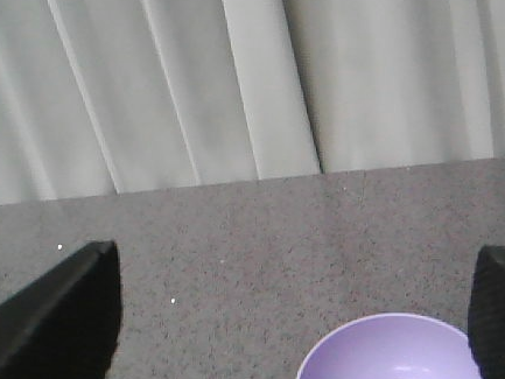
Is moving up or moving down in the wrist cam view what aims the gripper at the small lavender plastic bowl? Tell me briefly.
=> In the picture, down.
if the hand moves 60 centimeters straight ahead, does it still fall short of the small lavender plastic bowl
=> No.
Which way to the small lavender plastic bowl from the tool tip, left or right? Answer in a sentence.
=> I'd say right.
